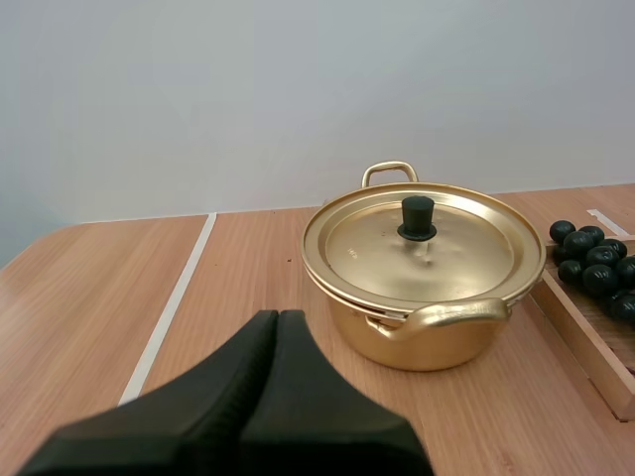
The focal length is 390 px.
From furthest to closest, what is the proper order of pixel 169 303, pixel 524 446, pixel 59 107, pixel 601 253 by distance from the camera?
pixel 59 107
pixel 169 303
pixel 601 253
pixel 524 446

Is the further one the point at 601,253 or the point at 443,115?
the point at 443,115

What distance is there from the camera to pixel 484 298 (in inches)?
7.54

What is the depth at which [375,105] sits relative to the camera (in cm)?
43.2

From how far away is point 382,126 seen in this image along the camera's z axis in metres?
0.445

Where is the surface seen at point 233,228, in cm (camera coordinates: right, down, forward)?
(-10.9, -1.0, 46.6)

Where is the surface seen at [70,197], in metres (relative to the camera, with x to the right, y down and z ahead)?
(-0.320, -0.049, 0.482)

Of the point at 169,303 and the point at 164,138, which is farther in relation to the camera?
the point at 164,138

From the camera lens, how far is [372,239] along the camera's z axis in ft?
0.910

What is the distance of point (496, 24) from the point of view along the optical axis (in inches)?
15.37

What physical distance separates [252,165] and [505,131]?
302mm

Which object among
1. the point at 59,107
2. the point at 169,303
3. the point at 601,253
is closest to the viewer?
the point at 601,253

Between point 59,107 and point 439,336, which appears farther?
point 59,107

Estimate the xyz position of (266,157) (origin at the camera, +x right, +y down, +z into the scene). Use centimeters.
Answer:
(-6.9, -9.5, 46.1)

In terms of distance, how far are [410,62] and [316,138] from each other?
13.0 cm

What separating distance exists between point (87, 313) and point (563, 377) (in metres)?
0.386

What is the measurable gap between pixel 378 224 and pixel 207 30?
0.273 meters

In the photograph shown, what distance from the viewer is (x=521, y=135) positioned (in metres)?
0.452

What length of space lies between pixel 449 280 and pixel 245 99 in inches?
12.08

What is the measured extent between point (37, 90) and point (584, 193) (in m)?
0.644

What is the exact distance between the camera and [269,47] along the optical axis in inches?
15.64

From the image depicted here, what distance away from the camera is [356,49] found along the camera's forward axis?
15.77 inches

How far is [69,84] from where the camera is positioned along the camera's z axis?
1.350ft
